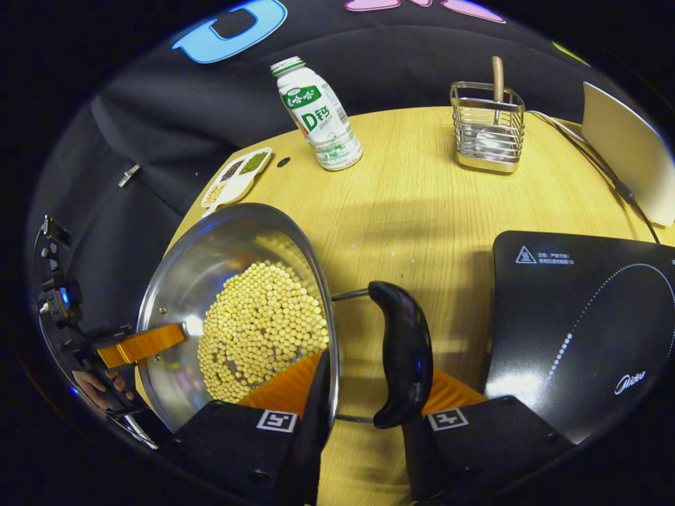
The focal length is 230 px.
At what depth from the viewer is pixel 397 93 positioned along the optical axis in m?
0.395

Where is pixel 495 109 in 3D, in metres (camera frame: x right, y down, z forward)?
(0.151, -0.166, 0.137)

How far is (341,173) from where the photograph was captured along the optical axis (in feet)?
0.986

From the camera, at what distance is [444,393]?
0.077m

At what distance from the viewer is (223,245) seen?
21.8 centimetres

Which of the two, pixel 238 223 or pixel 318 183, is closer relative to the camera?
pixel 238 223

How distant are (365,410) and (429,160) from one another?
1.054 feet

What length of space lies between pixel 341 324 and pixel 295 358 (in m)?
0.053

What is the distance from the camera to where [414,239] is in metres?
0.206

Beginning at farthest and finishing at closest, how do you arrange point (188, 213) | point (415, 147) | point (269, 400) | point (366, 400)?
point (188, 213) → point (415, 147) → point (366, 400) → point (269, 400)

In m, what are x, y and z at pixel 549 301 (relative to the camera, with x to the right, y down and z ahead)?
(0.123, 0.032, 0.084)

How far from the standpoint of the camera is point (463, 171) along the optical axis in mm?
224

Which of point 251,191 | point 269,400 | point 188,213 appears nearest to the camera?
point 269,400

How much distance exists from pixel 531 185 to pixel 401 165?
0.561 ft

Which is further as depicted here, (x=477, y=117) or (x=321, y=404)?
(x=477, y=117)

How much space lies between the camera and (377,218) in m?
0.236

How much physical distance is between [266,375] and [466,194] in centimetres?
28.4

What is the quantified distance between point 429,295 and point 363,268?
0.226 feet

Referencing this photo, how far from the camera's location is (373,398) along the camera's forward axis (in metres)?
0.143

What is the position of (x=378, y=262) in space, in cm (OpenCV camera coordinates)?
(3.8, 1.0, 20.9)

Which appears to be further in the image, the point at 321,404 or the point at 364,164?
the point at 364,164

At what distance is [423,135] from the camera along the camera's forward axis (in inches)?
11.37

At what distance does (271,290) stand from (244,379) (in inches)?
4.13
